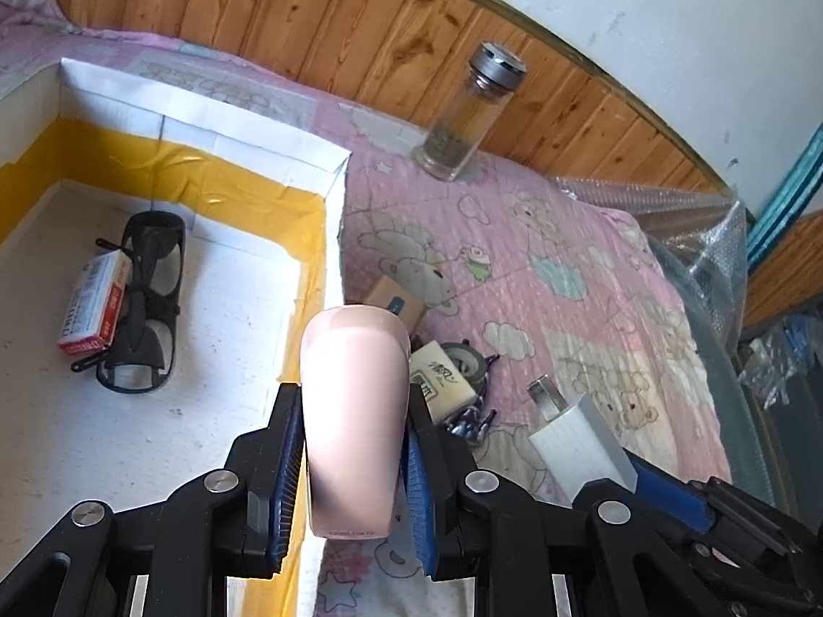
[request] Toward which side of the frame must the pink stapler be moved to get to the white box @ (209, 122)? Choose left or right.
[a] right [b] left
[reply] b
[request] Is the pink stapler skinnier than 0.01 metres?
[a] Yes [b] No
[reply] b
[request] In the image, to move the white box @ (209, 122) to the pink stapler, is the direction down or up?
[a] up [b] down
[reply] b
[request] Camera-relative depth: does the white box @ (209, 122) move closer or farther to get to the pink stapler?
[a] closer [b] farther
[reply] a
